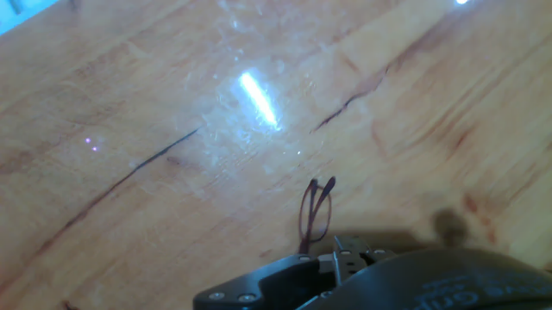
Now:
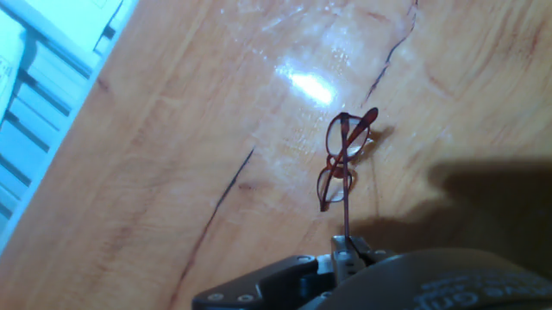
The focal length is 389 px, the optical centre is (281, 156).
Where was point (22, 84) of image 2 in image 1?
out of view
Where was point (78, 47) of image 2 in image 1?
out of view
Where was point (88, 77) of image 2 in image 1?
out of view
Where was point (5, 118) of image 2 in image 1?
out of view
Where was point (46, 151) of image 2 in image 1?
out of view
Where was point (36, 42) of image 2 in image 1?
out of view
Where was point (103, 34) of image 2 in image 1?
out of view
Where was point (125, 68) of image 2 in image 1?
out of view
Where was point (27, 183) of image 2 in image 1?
out of view
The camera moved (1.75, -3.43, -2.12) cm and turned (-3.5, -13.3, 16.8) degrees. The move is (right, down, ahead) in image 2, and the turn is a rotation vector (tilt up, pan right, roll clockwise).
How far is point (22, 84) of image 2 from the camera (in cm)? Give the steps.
Match in image 1: out of view, so can't triangulate
Depth by eye ≈ 40.0 cm
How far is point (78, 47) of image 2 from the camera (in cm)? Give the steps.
Match in image 1: out of view, so can't triangulate
Depth by eye ≈ 38.2 cm
